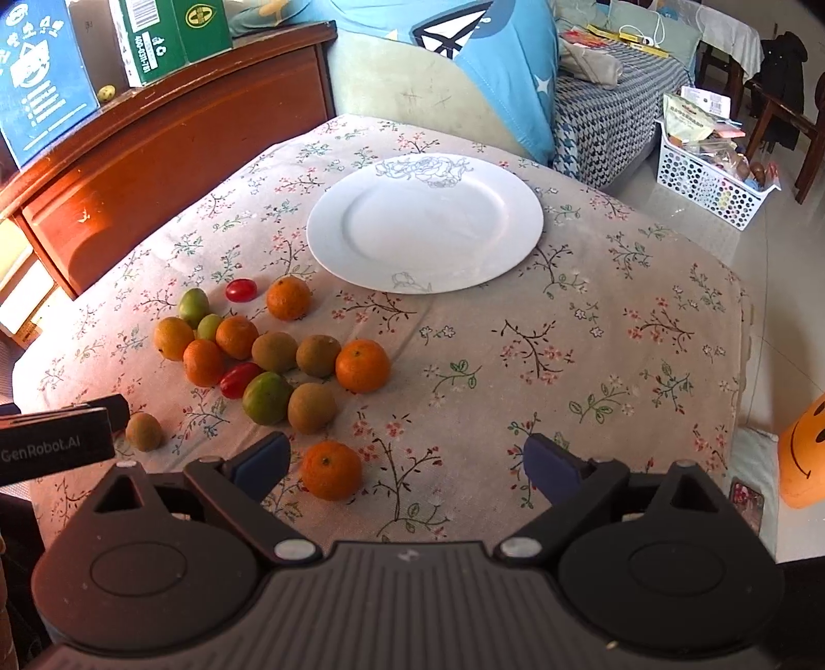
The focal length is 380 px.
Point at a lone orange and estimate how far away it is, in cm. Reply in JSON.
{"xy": [331, 469], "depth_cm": 18.2}
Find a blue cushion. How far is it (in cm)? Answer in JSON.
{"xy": [494, 56], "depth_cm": 30.3}
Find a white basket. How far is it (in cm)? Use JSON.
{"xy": [707, 180], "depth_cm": 80.4}
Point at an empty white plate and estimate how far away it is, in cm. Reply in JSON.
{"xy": [423, 221], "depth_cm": 32.4}
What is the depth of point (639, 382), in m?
0.222
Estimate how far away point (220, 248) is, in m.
0.343
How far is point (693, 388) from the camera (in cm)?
21.2
